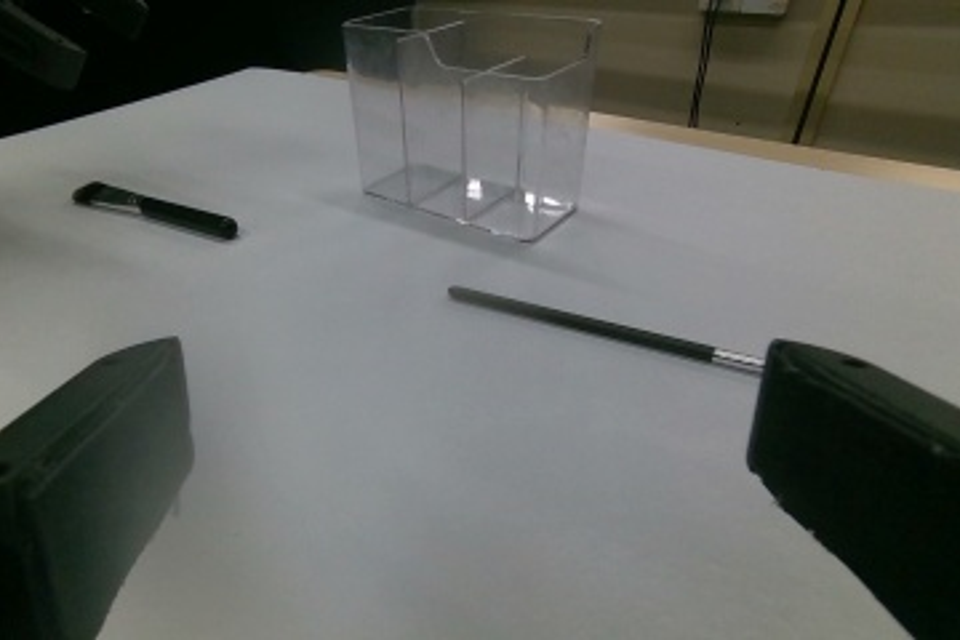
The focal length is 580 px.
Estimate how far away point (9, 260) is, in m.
0.326
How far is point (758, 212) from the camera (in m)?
0.322
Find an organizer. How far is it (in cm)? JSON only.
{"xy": [468, 78], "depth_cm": 27.8}
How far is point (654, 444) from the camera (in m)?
0.193
